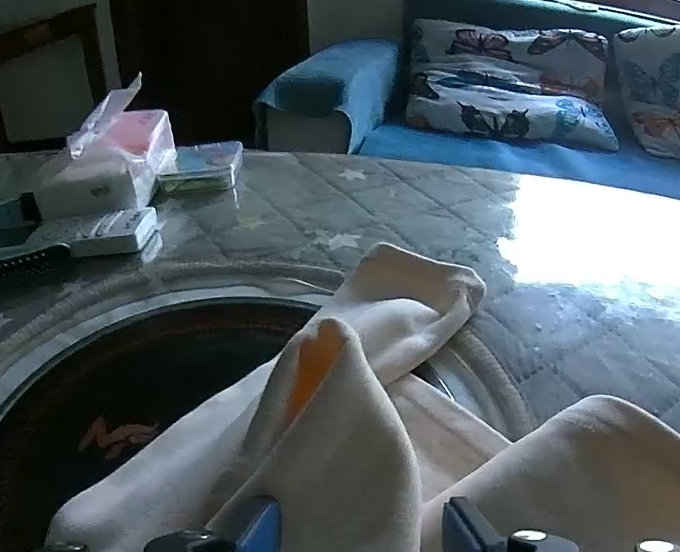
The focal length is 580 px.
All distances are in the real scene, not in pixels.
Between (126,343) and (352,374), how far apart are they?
0.18 m

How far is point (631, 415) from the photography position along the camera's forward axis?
0.625 ft

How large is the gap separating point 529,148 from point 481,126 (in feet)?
0.49

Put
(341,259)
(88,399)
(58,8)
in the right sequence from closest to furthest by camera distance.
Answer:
(88,399) < (341,259) < (58,8)

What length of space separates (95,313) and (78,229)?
92mm

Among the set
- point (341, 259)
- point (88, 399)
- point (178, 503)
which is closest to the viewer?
point (178, 503)

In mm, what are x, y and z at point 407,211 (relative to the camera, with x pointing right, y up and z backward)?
(49, 48, -421)

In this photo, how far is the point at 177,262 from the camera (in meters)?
0.38

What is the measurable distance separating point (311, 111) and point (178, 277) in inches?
39.52

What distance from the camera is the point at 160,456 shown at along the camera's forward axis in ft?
0.70

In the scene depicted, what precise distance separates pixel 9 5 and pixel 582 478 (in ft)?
9.67

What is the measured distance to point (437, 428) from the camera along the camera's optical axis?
0.24 m

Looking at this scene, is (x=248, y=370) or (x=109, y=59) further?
(x=109, y=59)

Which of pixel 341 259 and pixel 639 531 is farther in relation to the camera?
pixel 341 259

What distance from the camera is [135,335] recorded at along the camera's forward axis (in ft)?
1.03

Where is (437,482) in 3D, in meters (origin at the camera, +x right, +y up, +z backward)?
(0.038, -0.080, -0.214)

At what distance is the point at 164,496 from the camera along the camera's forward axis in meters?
0.17

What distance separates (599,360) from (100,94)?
260.6 cm

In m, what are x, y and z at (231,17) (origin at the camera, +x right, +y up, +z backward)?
(-0.459, 1.108, -2.257)

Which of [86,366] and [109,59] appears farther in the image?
[109,59]

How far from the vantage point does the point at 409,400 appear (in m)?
0.25

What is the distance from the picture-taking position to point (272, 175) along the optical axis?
490 millimetres

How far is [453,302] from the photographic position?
0.30 metres
